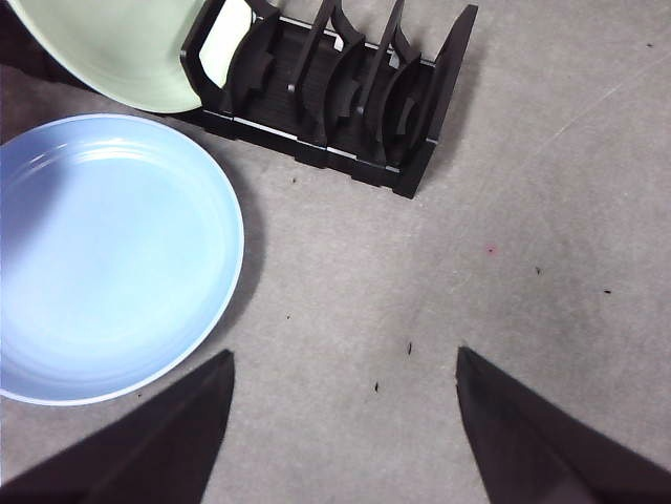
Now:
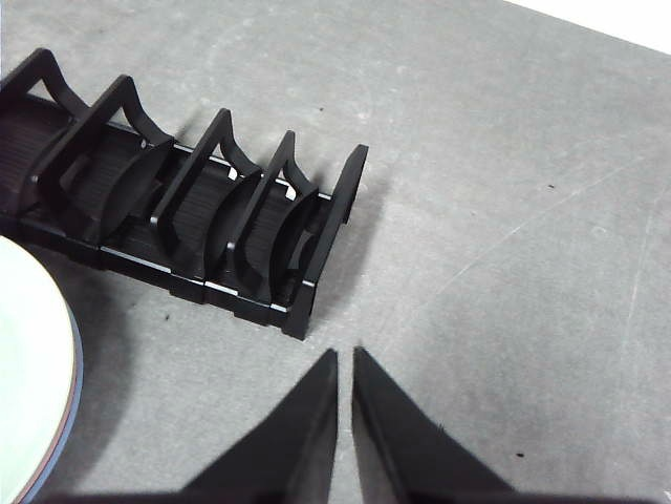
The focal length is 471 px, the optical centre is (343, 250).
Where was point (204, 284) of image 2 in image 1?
[326, 149]
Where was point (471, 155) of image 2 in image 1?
[568, 15]
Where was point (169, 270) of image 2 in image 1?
[295, 137]
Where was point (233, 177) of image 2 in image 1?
[339, 48]
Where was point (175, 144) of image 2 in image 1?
[281, 16]
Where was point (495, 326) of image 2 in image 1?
[588, 183]
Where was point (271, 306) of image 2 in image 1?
[386, 167]
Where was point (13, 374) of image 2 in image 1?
[180, 226]
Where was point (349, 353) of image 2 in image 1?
[453, 209]
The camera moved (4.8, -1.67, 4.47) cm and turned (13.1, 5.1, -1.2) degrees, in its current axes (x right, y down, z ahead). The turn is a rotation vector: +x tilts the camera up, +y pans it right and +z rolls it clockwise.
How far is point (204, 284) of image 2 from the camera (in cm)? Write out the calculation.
Same point in image 1: (326, 149)
Lens distortion: small
Corrected for the turn = (326, 149) rotated by (-13.1, -5.1, 1.2) degrees = (285, 257)
Parallax in x = 285 - 204 = 81 px
Pixels from centre = 285 - 343 = -58 px
Depth = (focal length * move right - pixels from centre * move ahead) / parallax = (471 * 4.8 - (-58) * 4.47) / 81 = (2260.8 - (-259.26)) / 81 = 2520.06 / 81 = 31.1 cm
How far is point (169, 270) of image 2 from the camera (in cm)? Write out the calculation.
Same point in image 1: (295, 137)
Lens distortion: small
Corrected for the turn = (295, 137) rotated by (-13.1, -5.1, 1.2) degrees = (255, 245)
Parallax in x = 255 - 169 = 86 px
Pixels from centre = 255 - 343 = -88 px
Depth = (focal length * move right - pixels from centre * move ahead) / parallax = (471 * 4.8 - (-88) * 4.47) / 86 = (2260.8 - (-393.36)) / 86 = 2654.16 / 86 = 30.9 cm
